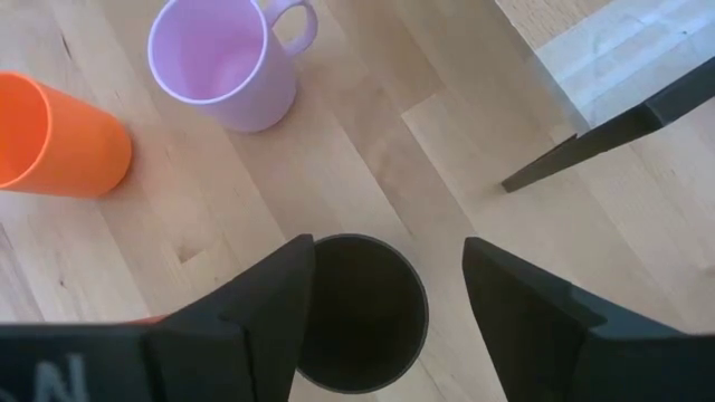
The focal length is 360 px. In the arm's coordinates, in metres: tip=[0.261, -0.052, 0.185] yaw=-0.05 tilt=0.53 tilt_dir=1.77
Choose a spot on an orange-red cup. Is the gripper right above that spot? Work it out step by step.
Orange-red cup: at (56, 133)
Where the gripper would land: (400, 261)
Error right in the picture ≈ -0.240 m
Error up in the picture ≈ 0.087 m
Picture right, in the arm's axes = (cos(yaw), sin(yaw)) = (cos(-0.05), sin(-0.05)) = (0.999, -0.050)
Picture up, in the arm's axes = (-sin(yaw), cos(yaw)) = (0.050, 0.999)
Move = error right · picture right + error up · picture up = -0.240 · (0.999, -0.050) + 0.087 · (0.050, 0.999) = (-0.235, 0.099) m
Target = tip + move = (0.261, -0.052) + (-0.235, 0.099) = (0.026, 0.047) m
Distance to move = √((-0.235)² + 0.099²) = 0.255 m
Lined up (within 0.02 m)? 0.255 ≥ 0.02, so no
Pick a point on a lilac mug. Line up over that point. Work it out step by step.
Lilac mug: at (218, 63)
Where the gripper would land: (400, 261)
Error right in the picture ≈ -0.156 m
Error up in the picture ≈ 0.167 m
Picture right, in the arm's axes = (cos(yaw), sin(yaw)) = (cos(-0.05), sin(-0.05)) = (0.999, -0.050)
Picture up, in the arm's axes = (-sin(yaw), cos(yaw)) = (0.050, 0.999)
Move = error right · picture right + error up · picture up = -0.156 · (0.999, -0.050) + 0.167 · (0.050, 0.999) = (-0.147, 0.175) m
Target = tip + move = (0.261, -0.052) + (-0.147, 0.175) = (0.114, 0.123) m
Distance to move = √((-0.147)² + 0.175²) = 0.229 m
Lined up before moving (within 0.02 m)? 0.229 ≥ 0.02, so no
